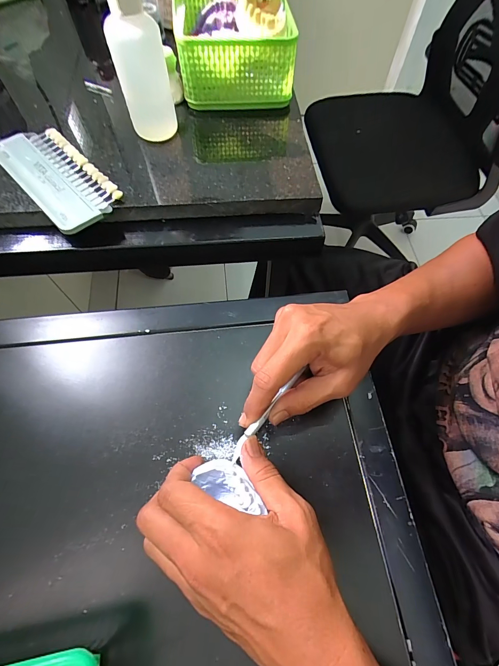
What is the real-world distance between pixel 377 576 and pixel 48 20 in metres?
0.93

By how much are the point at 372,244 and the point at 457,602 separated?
1.18 meters

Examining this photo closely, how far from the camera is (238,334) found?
33.5cm

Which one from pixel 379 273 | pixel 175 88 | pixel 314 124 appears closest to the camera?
pixel 175 88

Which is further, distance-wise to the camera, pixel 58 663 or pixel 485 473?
pixel 485 473

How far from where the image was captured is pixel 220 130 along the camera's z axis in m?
0.42

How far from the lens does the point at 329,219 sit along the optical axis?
1.28m

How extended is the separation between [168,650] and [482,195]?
118.9 centimetres

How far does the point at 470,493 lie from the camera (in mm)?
309

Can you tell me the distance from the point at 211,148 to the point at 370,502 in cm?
46.2

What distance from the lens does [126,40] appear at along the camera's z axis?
29.2cm

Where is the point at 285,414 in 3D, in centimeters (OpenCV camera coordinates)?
(3.1, 7.0, 25.5)

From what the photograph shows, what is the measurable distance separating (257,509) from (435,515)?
262 mm

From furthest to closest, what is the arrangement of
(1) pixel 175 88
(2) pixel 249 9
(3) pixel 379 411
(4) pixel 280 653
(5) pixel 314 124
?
(5) pixel 314 124
(1) pixel 175 88
(2) pixel 249 9
(3) pixel 379 411
(4) pixel 280 653

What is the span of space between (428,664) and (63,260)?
462 millimetres

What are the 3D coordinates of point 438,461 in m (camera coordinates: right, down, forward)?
(0.254, 0.173, 0.386)

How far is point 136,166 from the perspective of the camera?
1.137 feet

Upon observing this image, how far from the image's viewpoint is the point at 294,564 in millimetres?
176

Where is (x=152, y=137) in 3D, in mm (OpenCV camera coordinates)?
(-104, -211, 362)

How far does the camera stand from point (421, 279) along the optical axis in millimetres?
332

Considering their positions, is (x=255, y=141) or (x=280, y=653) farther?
(x=255, y=141)

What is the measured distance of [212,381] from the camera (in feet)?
1.01

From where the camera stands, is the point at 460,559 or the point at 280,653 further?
the point at 460,559
